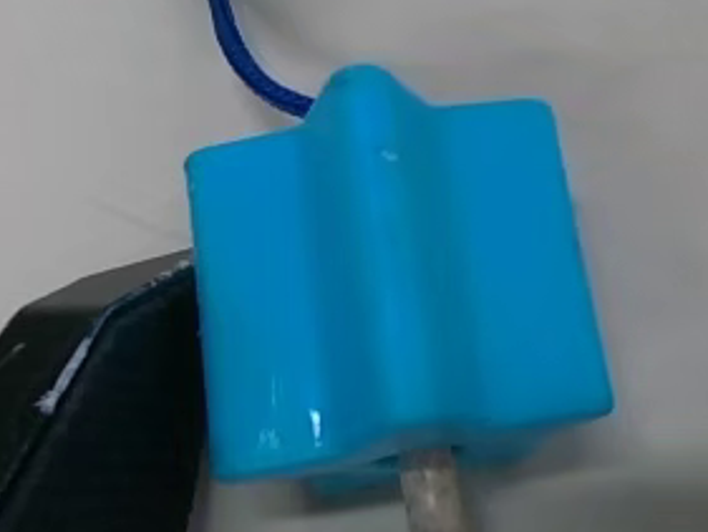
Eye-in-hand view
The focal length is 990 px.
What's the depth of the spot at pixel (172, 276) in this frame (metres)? 0.090 m.
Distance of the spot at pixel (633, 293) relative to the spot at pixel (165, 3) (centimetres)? 6.1 cm.
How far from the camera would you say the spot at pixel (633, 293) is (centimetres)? 9.6 cm.
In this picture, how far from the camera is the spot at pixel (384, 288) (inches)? 2.9 in.
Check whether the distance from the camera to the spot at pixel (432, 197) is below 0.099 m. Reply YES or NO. YES.
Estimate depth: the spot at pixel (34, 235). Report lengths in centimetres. 10.6 cm.
